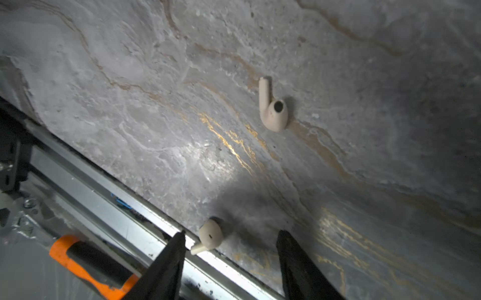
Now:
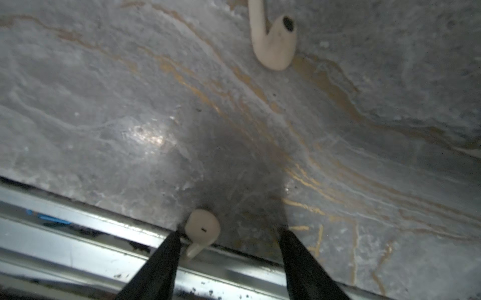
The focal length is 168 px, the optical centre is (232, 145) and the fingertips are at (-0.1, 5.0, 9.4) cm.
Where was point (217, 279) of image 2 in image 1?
[217, 282]
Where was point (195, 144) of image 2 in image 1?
[214, 172]
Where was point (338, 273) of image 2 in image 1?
out of view
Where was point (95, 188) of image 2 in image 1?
[149, 189]
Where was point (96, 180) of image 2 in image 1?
[151, 184]
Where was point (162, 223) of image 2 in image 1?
[185, 224]
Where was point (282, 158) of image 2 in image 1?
[277, 195]
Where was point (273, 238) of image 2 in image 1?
[266, 261]
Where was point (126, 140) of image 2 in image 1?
[173, 161]
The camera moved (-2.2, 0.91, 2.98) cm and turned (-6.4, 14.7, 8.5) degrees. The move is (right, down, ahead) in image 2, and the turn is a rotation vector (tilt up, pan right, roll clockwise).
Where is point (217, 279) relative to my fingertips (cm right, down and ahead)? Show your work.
In image 1: (217, 282)
Lens distortion: small
Corrected for the turn = (217, 282) rotated by (6.4, -14.7, -8.5) degrees = (194, 262)
Disparity in x = 194 - 217 = -23 px
Pixels from centre = 194 - 232 = -38 px
Depth = (focal length · move right - pixels from centre · move ahead) / disparity = (168 · (-2.2) - (-38) · 2.98) / (-23) = (-369.6 - (-113.24)) / (-23) = -256.36 / (-23) = 11.1 cm
Right of the camera ≈ -1.0 cm
Down from the camera ≈ 8.3 cm
From the fingertips = (right, down, depth) - fingertips = (-1.0, 8.3, 11.1) - (-0.1, 5.0, 9.4) = (-0.9, 3.3, 1.7) cm
Between the fingers? no
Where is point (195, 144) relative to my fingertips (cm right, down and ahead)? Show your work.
In image 1: (214, 172)
Lens distortion: small
Corrected for the turn = (214, 172) rotated by (6.4, -14.7, -8.5) degrees = (172, 160)
Disparity in x = 172 - 195 = -23 px
Pixels from centre = 172 - 232 = -60 px
Depth = (focal length · move right - pixels from centre · move ahead) / disparity = (168 · (-2.2) - (-60) · 2.98) / (-23) = (-369.6 - (-178.8)) / (-23) = -190.8 / (-23) = 8.3 cm
Right of the camera = (x - centre x) · depth / focal length = (195 - 232) · 8.3 / 168 = -1.8 cm
Down from the camera = (y - centre y) · depth / focal length = (144 - 145) · 8.3 / 168 = 0.0 cm
From the fingertips = (right, down, depth) - fingertips = (-1.8, 0.0, 8.3) - (-0.1, 5.0, 9.4) = (-1.7, -5.0, -1.1) cm
Between the fingers? no
